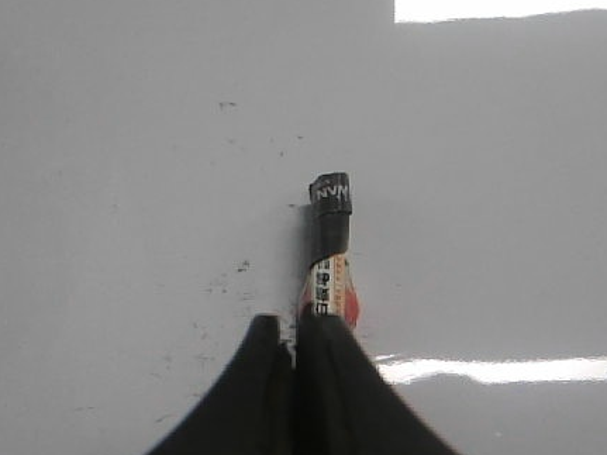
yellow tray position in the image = No yellow tray visible
the marker depth (from camera) = 32.4 cm
